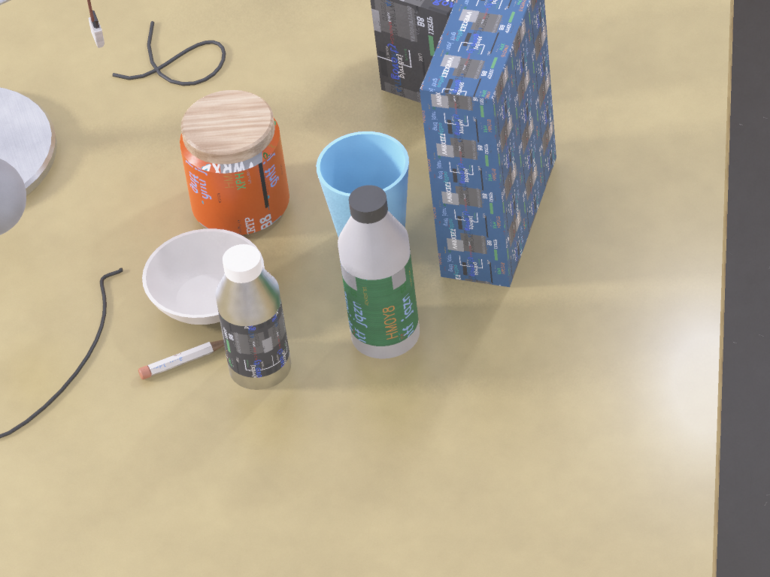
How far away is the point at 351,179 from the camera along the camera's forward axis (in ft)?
9.521

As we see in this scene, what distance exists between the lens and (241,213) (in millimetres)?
2910

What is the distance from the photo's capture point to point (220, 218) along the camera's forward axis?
291.7cm

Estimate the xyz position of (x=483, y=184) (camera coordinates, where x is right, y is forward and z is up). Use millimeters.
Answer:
(79, 2785, 84)

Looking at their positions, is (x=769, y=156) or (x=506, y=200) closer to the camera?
(x=506, y=200)

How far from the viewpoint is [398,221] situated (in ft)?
9.064

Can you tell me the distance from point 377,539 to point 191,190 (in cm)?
39.0

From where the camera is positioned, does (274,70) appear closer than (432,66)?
No

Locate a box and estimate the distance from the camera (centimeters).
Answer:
(488,135), 274.2 centimeters

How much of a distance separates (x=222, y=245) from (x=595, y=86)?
14.55 inches

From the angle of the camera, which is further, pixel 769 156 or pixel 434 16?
pixel 769 156

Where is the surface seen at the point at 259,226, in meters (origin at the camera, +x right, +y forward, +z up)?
(-0.106, 2.927, 0.052)

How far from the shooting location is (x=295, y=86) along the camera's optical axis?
120.38 inches

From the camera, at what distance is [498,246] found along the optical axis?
111.53 inches

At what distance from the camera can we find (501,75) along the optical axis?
272.8 cm

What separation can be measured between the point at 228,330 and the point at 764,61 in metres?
1.739

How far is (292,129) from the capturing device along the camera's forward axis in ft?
9.907

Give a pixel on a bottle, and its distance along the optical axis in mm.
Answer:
(377,277), 2756 mm

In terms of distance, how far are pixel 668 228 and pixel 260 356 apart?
1.214 ft
